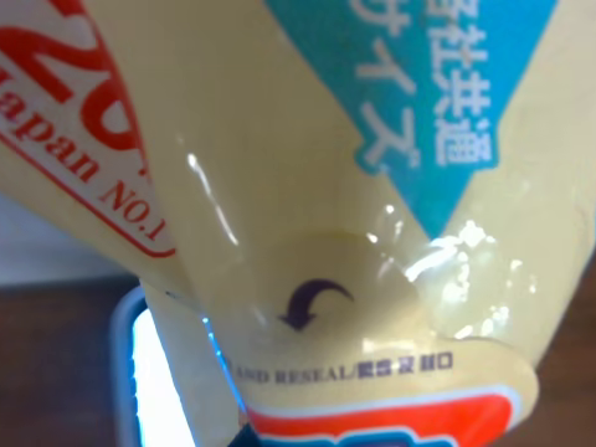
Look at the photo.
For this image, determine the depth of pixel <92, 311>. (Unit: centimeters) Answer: 30.8 centimeters
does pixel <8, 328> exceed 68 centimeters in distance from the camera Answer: No
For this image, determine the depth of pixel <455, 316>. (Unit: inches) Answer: 2.7 inches
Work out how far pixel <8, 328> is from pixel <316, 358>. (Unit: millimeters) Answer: 324 millimeters
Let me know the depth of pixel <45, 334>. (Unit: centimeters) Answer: 30.3 centimeters
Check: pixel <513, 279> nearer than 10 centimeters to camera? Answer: Yes
